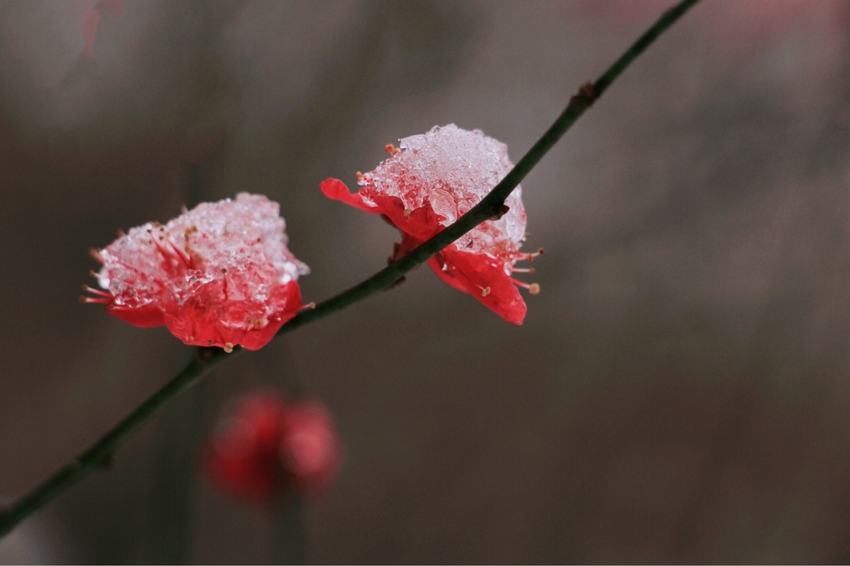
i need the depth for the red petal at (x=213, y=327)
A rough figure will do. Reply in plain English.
About 9 cm from the camera.
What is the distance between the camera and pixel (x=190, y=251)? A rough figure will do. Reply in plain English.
It's roughly 10 cm from the lens.
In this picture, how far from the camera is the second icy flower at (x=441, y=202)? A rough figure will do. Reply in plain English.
Maybe 10 cm.
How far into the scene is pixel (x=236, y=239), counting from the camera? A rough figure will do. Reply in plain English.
About 10 cm from the camera.
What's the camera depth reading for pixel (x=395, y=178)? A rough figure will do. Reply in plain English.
It's roughly 10 cm from the lens.
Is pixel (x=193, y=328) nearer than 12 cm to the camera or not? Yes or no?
yes
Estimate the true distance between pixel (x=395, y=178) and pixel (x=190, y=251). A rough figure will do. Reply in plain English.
approx 2 cm
